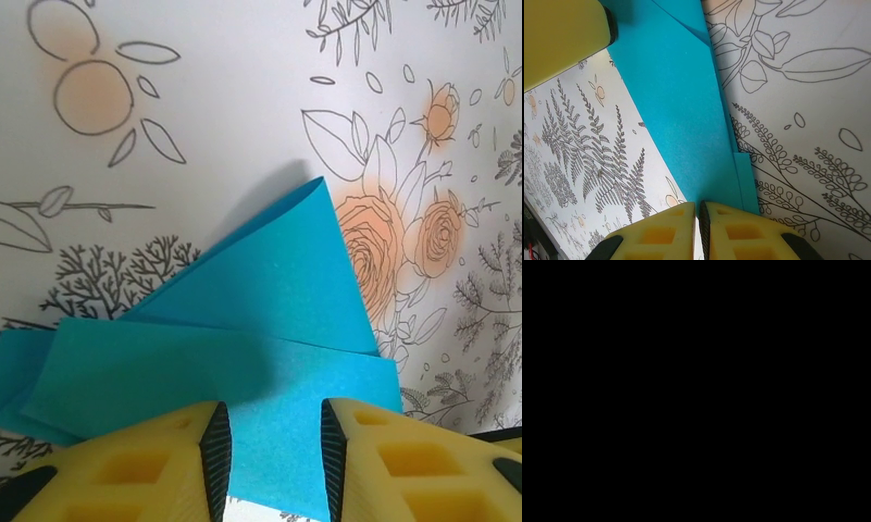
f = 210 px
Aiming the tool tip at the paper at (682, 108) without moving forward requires 0.3 inches left and 1.7 inches up.
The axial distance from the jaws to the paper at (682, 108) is 0.3 inches.
